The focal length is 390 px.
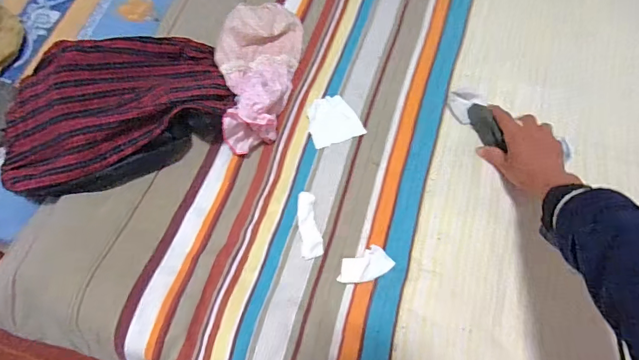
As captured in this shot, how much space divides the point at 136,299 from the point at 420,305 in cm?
33.1

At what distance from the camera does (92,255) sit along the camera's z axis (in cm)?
45.8

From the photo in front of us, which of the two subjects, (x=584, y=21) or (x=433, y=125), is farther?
(x=584, y=21)

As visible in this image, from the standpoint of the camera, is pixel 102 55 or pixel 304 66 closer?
pixel 102 55

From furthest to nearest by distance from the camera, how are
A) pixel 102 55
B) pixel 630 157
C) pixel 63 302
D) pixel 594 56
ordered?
pixel 594 56
pixel 630 157
pixel 102 55
pixel 63 302

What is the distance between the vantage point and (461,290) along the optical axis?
48.9 centimetres

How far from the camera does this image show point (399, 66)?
1.987 ft

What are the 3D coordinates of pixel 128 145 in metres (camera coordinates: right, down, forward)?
(-0.235, -0.042, 0.482)

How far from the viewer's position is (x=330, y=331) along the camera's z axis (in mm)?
453

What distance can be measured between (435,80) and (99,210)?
0.501 metres

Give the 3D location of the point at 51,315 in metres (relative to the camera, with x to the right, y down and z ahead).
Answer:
(-0.310, 0.156, 0.452)

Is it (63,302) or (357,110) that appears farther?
(357,110)

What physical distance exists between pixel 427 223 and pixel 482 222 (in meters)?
0.074

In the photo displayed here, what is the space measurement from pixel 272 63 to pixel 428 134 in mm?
250

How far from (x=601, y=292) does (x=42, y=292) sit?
1.860ft

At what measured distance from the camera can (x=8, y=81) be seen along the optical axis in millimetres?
571

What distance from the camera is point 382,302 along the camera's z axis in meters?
0.473

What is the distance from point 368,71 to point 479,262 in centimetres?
31.5

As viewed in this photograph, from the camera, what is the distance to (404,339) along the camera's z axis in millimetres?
452

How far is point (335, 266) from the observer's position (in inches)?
19.32

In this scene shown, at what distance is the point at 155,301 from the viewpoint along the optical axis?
450 millimetres

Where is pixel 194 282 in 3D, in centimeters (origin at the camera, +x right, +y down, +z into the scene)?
(-15.1, 12.4, 47.4)

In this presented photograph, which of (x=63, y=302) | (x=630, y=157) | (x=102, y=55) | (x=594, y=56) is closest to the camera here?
(x=63, y=302)
